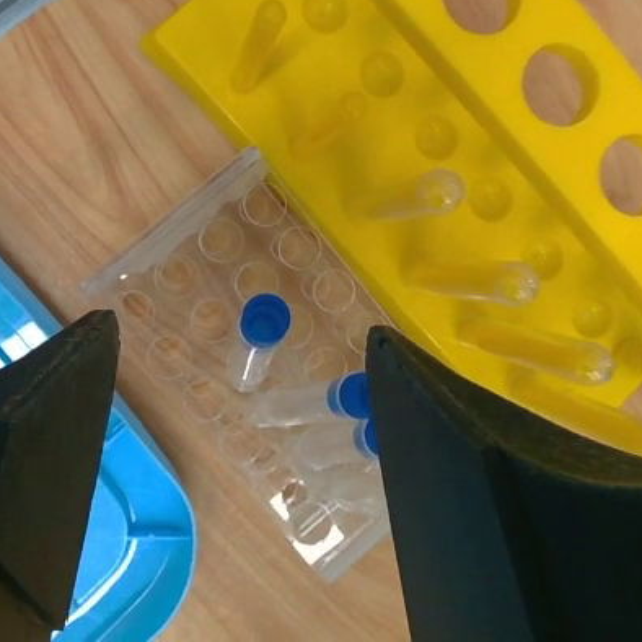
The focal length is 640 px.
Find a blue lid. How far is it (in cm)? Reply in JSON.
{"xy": [268, 315], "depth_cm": 16.5}
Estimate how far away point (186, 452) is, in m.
0.243
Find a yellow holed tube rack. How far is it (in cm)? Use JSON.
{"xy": [413, 113], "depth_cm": 24.0}
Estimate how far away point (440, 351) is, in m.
0.244
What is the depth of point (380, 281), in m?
0.239
